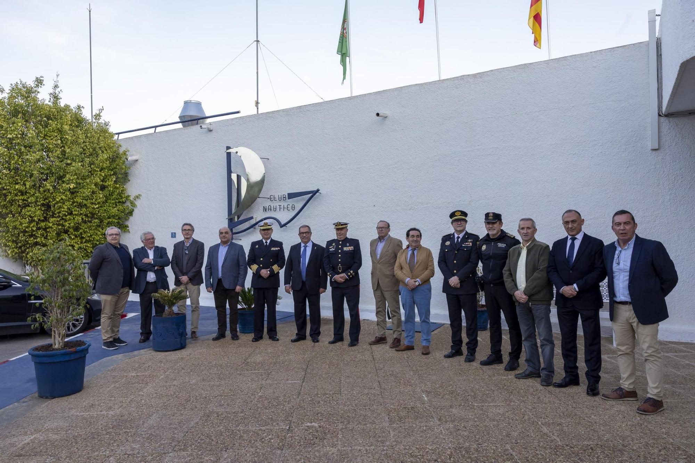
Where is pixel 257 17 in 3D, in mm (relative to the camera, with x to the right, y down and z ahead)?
(-2180, -5176, 11625)

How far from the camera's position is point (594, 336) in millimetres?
4281

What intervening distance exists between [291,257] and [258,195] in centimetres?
315

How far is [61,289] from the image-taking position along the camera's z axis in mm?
4727

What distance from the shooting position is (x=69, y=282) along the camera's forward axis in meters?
4.75

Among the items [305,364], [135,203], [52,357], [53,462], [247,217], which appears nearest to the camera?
[53,462]

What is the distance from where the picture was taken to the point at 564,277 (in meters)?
4.43

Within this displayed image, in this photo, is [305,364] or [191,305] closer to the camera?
[305,364]

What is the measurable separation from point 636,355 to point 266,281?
469cm

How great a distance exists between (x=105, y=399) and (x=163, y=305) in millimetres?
2479

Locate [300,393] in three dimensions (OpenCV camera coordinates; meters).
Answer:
(-0.43, 1.47, 4.37)

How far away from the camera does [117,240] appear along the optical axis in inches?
258

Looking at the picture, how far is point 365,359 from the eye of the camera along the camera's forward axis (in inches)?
220

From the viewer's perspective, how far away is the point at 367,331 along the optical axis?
732cm

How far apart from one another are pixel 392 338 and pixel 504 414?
2.76 metres

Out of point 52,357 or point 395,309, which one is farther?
point 395,309

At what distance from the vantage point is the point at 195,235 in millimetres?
10547

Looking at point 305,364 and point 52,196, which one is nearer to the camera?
point 305,364

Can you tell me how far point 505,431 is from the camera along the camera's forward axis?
3438 mm

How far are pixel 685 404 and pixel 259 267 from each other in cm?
504

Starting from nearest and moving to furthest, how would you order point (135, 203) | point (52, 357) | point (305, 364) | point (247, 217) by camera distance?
point (52, 357) < point (305, 364) < point (247, 217) < point (135, 203)

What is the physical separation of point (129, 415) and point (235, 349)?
2300 millimetres

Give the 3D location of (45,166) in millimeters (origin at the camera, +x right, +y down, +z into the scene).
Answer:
(-6790, -1460, 10805)
